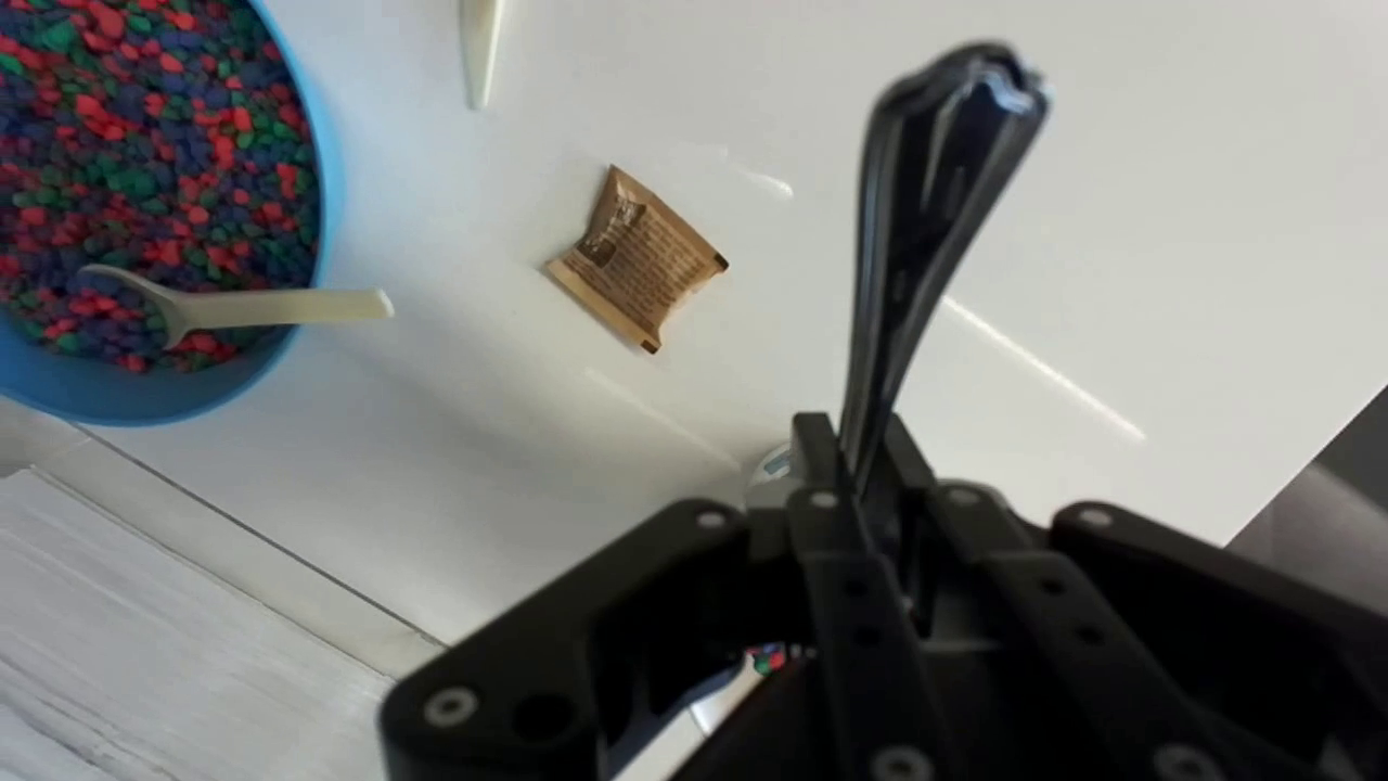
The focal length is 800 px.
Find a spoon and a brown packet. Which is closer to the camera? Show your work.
Spoon: pixel (247, 307), depth ≈ 26.0 cm
Brown packet: pixel (643, 258), depth ≈ 30.5 cm
Compare the depths: 26.0 < 30.5
Answer: spoon
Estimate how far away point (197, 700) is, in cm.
31.7
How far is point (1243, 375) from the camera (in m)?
0.303
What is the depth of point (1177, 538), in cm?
11.6
